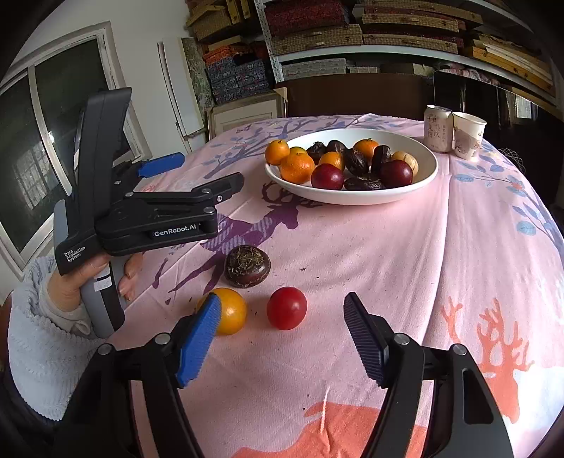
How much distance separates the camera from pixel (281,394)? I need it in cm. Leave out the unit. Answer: 11.3
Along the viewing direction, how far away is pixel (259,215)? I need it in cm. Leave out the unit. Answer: 27.1
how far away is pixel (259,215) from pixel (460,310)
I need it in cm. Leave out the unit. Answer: 24.1
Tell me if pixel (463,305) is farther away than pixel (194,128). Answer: no
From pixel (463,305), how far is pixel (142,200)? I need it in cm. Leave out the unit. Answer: 25.4
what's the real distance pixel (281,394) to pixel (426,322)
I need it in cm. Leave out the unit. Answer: 11.3
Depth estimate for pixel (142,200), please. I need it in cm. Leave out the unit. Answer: 12.8
